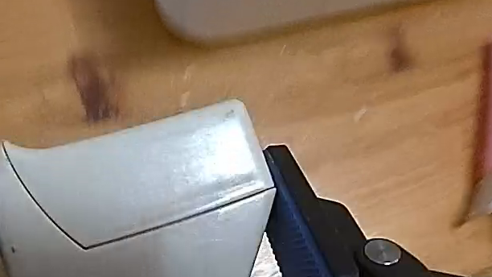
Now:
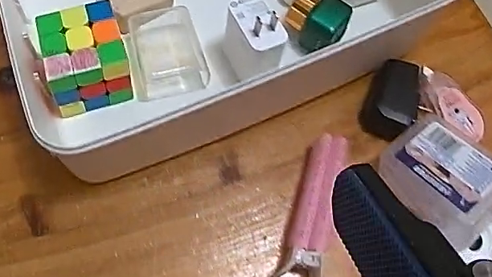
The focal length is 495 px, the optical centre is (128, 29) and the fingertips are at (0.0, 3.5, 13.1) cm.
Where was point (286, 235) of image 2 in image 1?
[477, 159]
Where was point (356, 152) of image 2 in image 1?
out of view
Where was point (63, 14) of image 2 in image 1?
out of view
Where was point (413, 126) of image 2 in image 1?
out of view
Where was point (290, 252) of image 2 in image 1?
[488, 179]
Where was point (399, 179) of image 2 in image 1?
out of view
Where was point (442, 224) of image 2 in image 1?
out of view
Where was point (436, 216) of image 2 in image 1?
out of view
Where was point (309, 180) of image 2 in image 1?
out of view
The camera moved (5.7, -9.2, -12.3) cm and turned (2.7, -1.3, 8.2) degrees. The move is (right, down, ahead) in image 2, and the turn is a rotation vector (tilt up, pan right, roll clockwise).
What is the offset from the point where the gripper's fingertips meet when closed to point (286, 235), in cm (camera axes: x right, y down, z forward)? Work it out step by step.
In image 1: (477, 159)
Lens distortion: too large to triangulate
Depth ≈ 28.9 cm
Right of the camera ≈ 10.3 cm
Down from the camera ≈ 13.3 cm
From the fingertips = (right, down, depth) - fingertips = (10.3, 13.3, 28.9) - (0.0, 3.5, 13.1) = (10.3, 9.8, 15.8) cm
Between the fingers? no
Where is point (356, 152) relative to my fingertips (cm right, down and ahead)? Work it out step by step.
In image 1: out of view, so can't triangulate
Depth ≈ 31.6 cm
Right of the camera ≈ 16.2 cm
Down from the camera ≈ 8.7 cm
From the fingertips = (right, down, depth) - fingertips = (16.2, 8.7, 31.6) - (0.0, 3.5, 13.1) = (16.2, 5.2, 18.5) cm
Between the fingers? no
